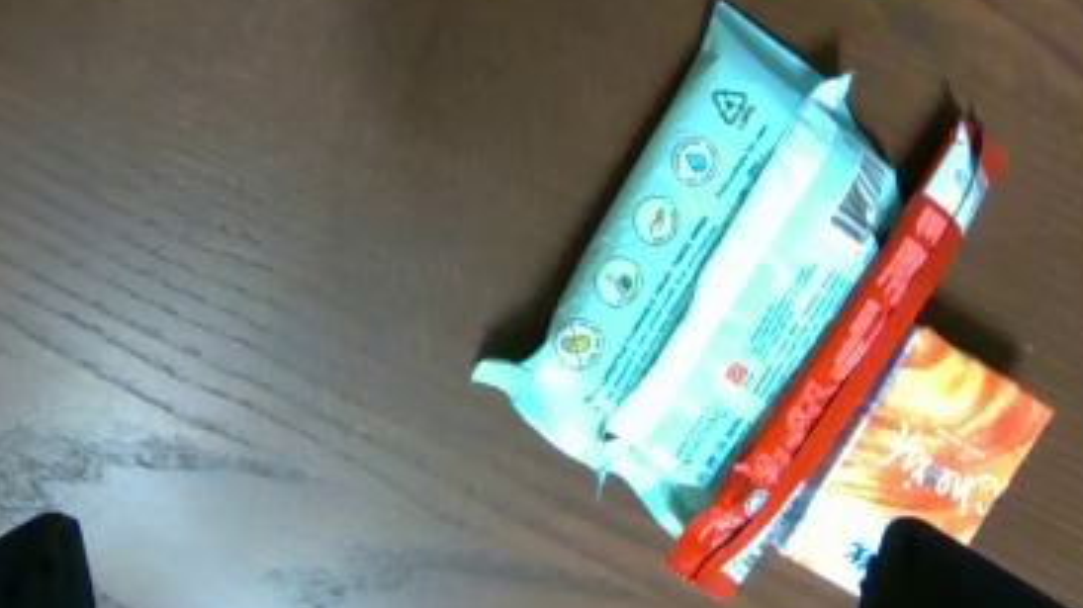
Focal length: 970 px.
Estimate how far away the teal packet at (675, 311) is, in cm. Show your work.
Actual size ≈ 12.3 cm
Endpoints: (578, 458), (829, 80)
Size in the image = √((829 − 578)² + (458 − 80)²) = 454 px
Distance = focal length × actual size / size in the image = 970 × 12.3 / 454 = 26.3 cm
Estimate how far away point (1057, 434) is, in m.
0.298
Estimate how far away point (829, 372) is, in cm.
25.6
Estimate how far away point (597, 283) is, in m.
0.250
